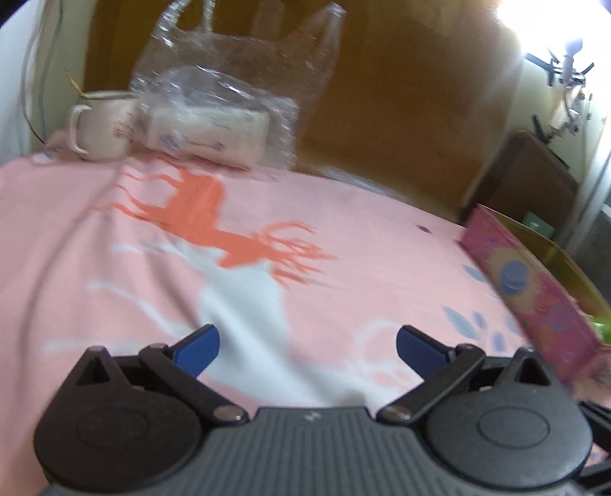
**Looking at this photo, is the spot at pixel [299, 236] or the spot at pixel [493, 269] farther from where the picture was taken? Reply in plain English.**
The spot at pixel [493, 269] sits farther back.

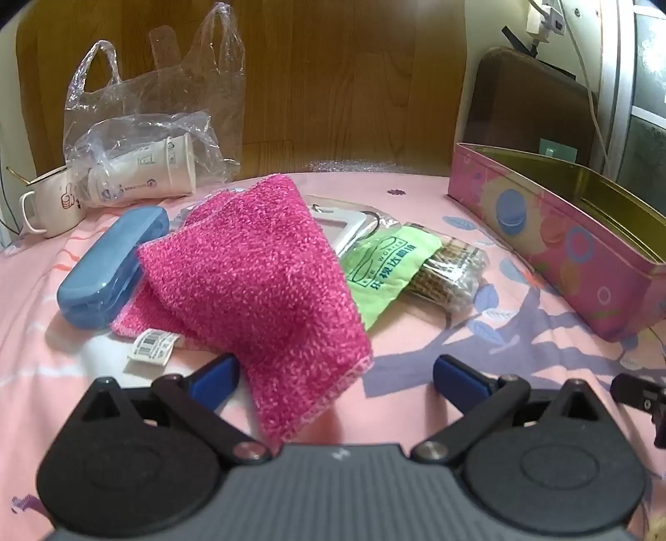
**Looking at this photo, is the spot at pixel [179, 92] or the spot at pixel [469, 262] farther from where the picture was taken? Reply in plain English.**
The spot at pixel [179, 92] sits farther back.

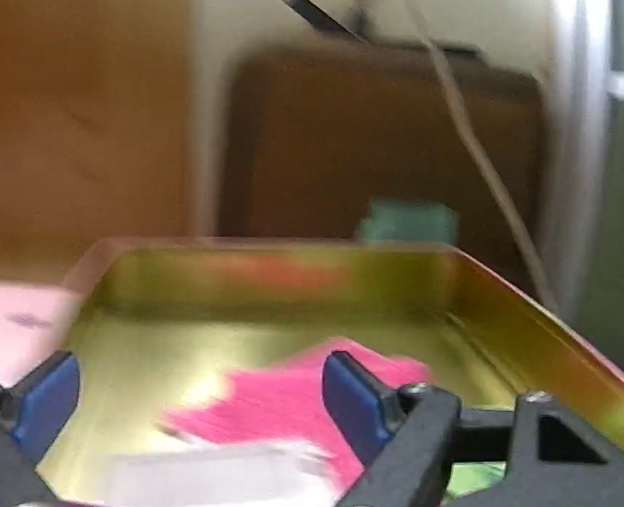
**Looking at this photo, is the spot at pixel [382, 12] or the spot at pixel [256, 326] farther from where the picture was taken? Reply in plain English.**
The spot at pixel [382, 12] sits farther back.

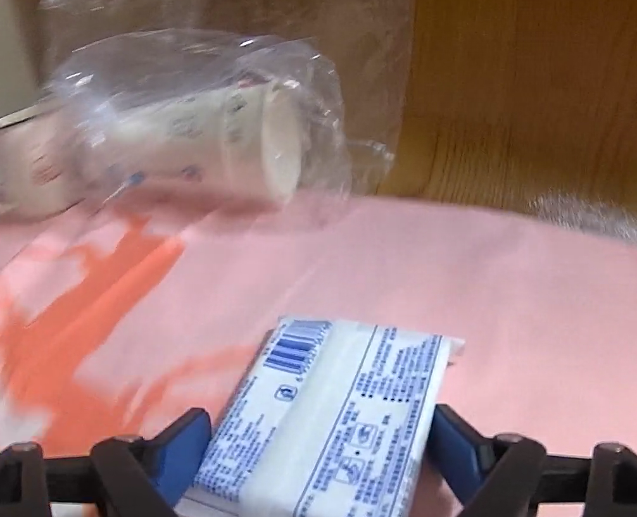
**Looking at this photo, is the spot at pixel [165, 273] or the spot at pixel [355, 317] farther from where the picture was taken? Reply in plain English.**
The spot at pixel [165, 273] sits farther back.

